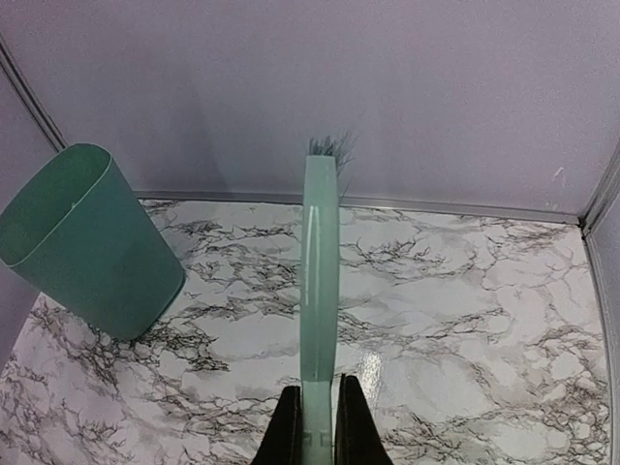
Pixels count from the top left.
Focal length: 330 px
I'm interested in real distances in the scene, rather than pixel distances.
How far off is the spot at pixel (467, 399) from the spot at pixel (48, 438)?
approximately 67.8cm
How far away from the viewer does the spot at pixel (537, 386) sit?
approximately 33.4cm
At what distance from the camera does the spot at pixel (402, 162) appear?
approximately 53.1cm
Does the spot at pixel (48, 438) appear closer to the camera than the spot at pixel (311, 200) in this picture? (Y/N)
N
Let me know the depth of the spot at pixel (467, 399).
approximately 35.2cm
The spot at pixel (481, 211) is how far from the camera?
approximately 53.2cm
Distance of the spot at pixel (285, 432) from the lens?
approximately 6.9cm
